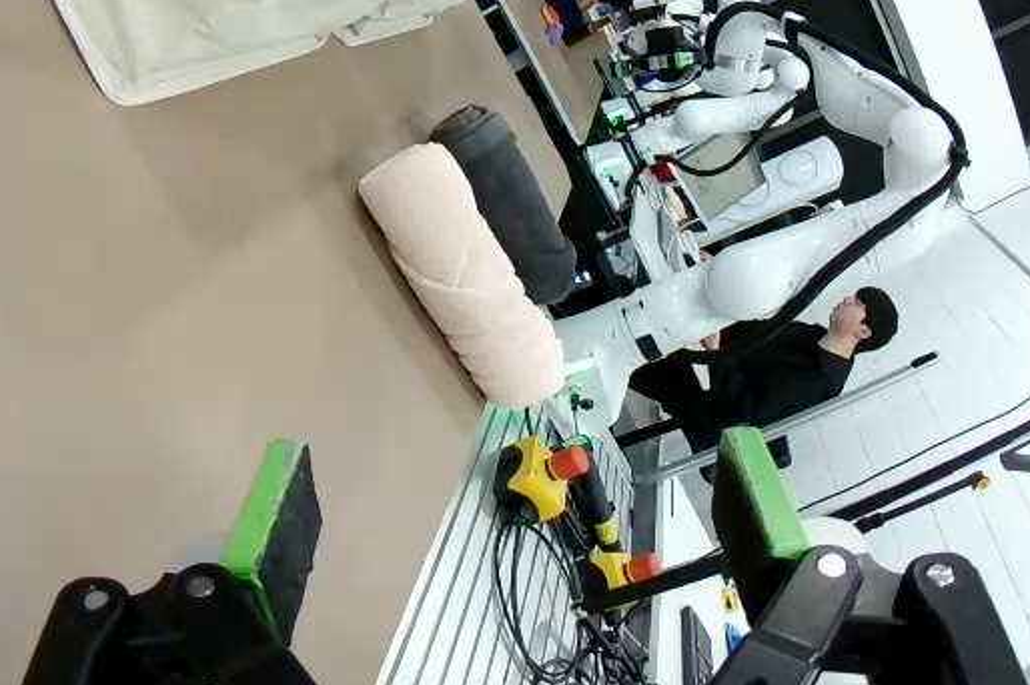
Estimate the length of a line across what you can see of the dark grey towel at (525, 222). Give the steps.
True size ≈ 20.5 cm
Opposite edges: (455, 113), (570, 292)
Size in pixels = sqrt((570 - 455)^2 + (292 - 113)^2) = 213 px
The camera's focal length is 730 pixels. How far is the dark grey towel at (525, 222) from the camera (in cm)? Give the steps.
Distance = focal length * true size / size in pixels = 730 * 20.5 / 213 = 70.3 cm
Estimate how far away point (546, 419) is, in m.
1.021
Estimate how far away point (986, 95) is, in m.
3.784
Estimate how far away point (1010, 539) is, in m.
2.086
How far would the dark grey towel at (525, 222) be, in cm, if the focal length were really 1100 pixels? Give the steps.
Distance = focal length * true size / size in pixels = 1100 * 20.5 / 213 = 105.9 cm
